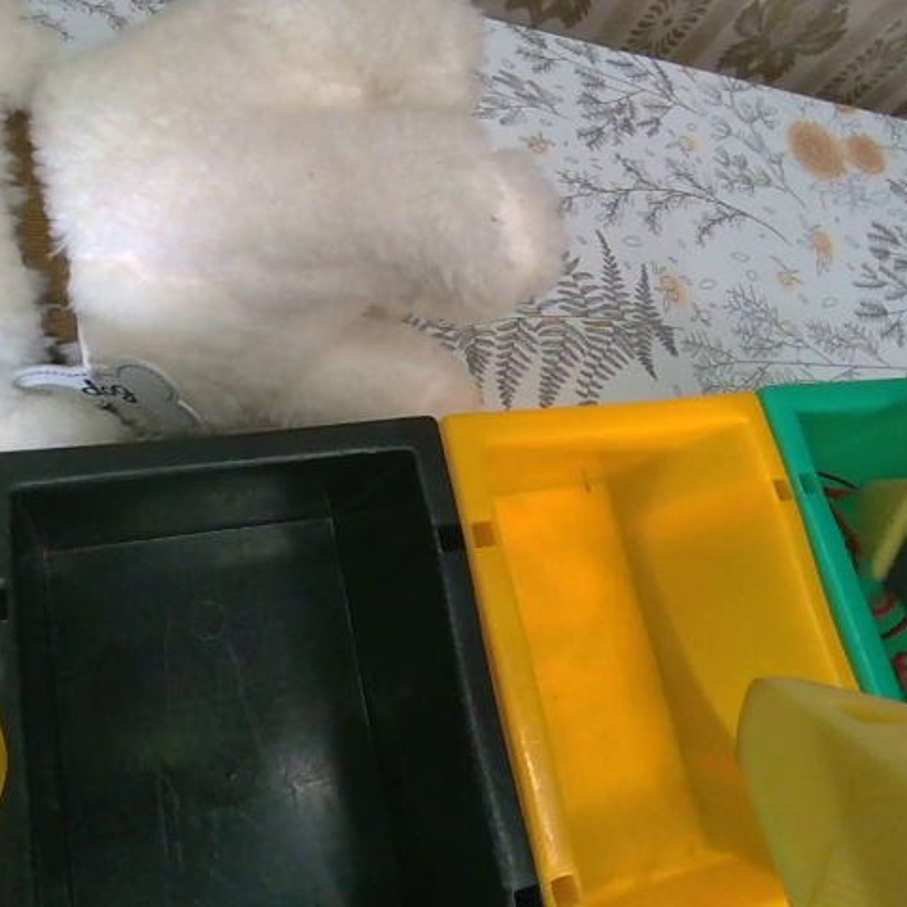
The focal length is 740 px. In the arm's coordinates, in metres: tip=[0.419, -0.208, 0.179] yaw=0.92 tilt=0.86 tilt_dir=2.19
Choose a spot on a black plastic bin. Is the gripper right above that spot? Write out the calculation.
Black plastic bin: at (235, 669)
Where the gripper would land: (206, 726)
Offset right in the picture: about 0.008 m
Offset up in the picture: about 0.017 m
Picture right, in the arm's axes = (cos(yaw), sin(yaw)) = (cos(0.92), sin(0.92)) = (0.606, 0.796)
Picture up, in the arm's axes = (-sin(yaw), cos(yaw)) = (-0.796, 0.606)
Move = offset right * picture right + offset up * picture up = 0.008 * (0.606, 0.796) + 0.017 * (-0.796, 0.606) = (-0.009, 0.017) m
New position = tip + move = (0.419, -0.208) + (-0.009, 0.017) = (0.410, -0.191) m
Length of the move = sqrt((-0.009)^2 + 0.017^2) = 0.019 m
Lined up (within 0.02 m)? 0.019 < 0.02, so yes
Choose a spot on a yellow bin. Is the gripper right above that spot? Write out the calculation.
Yellow bin: at (645, 571)
Where the gripper would land: (206, 726)
Offset right in the picture: about 0.162 m
Offset up in the picture: about 0.054 m
Picture right, in the arm's axes = (cos(yaw), sin(yaw)) = (cos(0.92), sin(0.92)) = (0.606, 0.796)
Picture up, in the arm's axes = (-sin(yaw), cos(yaw)) = (-0.796, 0.606)
Move = offset right * picture right + offset up * picture up = 0.162 * (0.606, 0.796) + 0.054 * (-0.796, 0.606) = (0.055, 0.162) m
New position = tip + move = (0.419, -0.208) + (0.055, 0.162) = (0.474, -0.046) m
Length of the move = sqrt(0.055^2 + 0.162^2) = 0.171 m
Lined up (within 0.02 m)? 0.171 >= 0.02, so no
